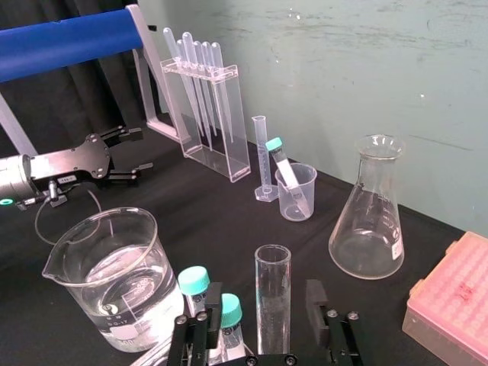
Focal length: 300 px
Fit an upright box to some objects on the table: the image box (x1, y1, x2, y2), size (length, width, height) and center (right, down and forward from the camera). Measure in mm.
1. glass beaker: [329, 135, 404, 280], [64, 59, 151], [131, 37, 312] mm

